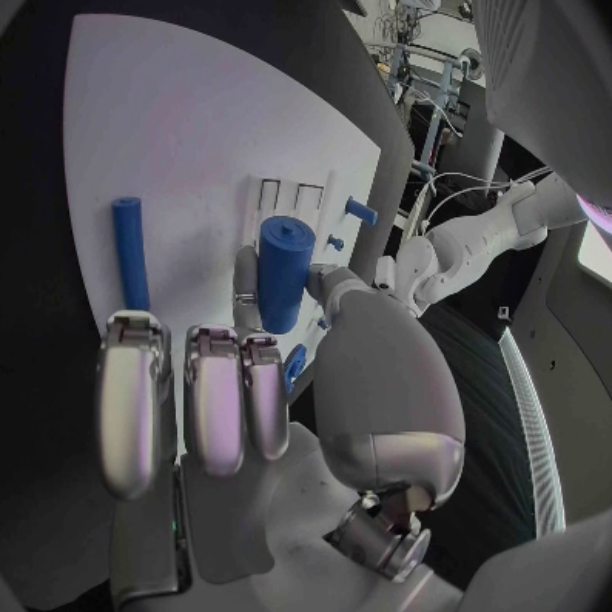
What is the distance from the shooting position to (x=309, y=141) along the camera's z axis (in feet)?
0.547

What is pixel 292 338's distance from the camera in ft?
1.039

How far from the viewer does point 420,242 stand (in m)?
0.346

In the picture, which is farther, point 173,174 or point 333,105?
point 333,105

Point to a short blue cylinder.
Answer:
(284, 273)

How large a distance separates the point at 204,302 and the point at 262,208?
73 millimetres

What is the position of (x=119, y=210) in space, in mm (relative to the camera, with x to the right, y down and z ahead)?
(-81, -34, 64)

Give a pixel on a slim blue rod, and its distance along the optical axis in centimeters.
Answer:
(130,253), 7.3 centimeters

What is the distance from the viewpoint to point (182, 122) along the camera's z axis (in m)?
0.080

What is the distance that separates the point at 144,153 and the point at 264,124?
8.4cm

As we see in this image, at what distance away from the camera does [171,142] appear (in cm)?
8.0

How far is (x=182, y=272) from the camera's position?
0.120 metres

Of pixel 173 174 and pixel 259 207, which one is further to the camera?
pixel 259 207

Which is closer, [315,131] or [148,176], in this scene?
[148,176]

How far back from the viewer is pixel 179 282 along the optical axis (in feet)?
0.397

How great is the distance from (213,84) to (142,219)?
0.073m

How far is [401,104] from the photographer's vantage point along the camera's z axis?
110.2 centimetres

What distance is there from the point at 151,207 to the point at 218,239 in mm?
53

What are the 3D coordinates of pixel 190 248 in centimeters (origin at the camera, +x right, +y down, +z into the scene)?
(-7.4, -3.0, 11.8)
